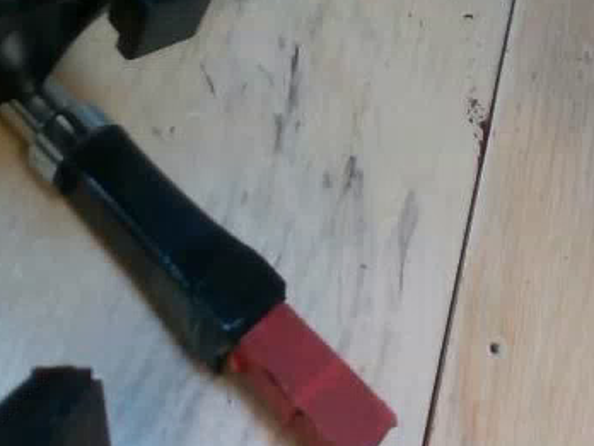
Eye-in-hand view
- What's the distance from my viewpoint to the point at (294, 361)? Tell me briefly.
- The camera is 28.5 centimeters from the point at (294, 361).
- Say the depth of the point at (555, 376). Tell me briefly.
- Roughly 33.0 centimeters from the viewpoint.
- Range to the point at (239, 113)? Tell me briefly.
- I'd estimate 34.1 centimeters.
- How far does the camera sit from the point at (454, 438)? Tell me briefly.
- I'd estimate 31.2 centimeters.
- Taking 10 centimeters as the threshold, is the point at (381, 253) beyond it from the camera?
- yes
